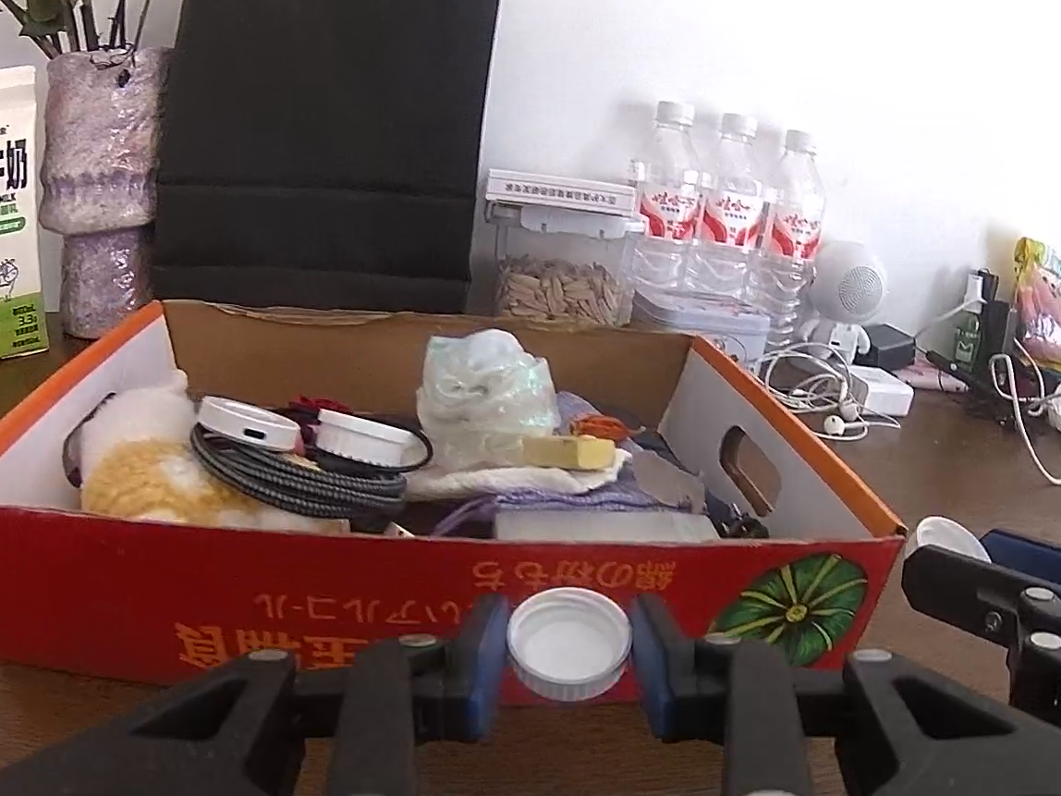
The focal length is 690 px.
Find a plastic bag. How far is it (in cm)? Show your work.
Position in the image: (485, 397)
Opposite edges: (418, 408), (554, 390)
Apparent size = √((554 - 418)² + (408 - 390)²) = 137 px
Actual size ≈ 6.1 cm
Depth = focal length × actual size / apparent size = 690 × 6.1 / 137 = 30.7 cm
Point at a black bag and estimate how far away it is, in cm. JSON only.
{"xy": [326, 88], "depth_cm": 43.6}
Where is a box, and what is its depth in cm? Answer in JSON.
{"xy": [65, 589], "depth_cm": 16.8}
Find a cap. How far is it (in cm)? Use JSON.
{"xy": [567, 634], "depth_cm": 12.2}
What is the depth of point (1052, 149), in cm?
64.2
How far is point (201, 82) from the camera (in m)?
0.416
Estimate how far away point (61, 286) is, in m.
0.467
